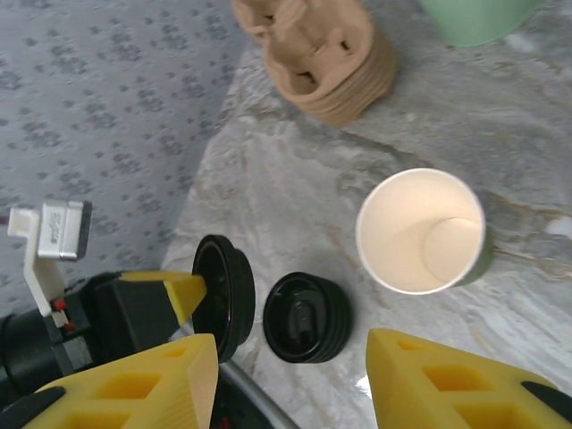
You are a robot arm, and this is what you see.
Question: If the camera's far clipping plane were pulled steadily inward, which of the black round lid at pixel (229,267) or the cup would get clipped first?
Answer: the cup

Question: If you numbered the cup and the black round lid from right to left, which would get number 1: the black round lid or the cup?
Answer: the cup

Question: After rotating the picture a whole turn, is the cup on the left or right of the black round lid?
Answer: right

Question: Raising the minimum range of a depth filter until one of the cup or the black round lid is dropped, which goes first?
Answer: the black round lid

